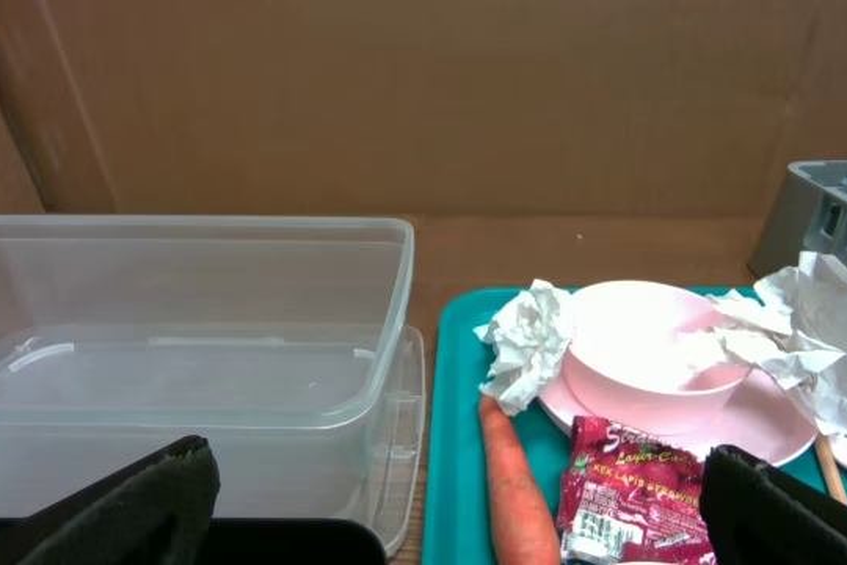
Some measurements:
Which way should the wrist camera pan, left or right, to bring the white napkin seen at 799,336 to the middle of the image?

right

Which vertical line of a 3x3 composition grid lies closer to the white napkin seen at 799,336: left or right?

right

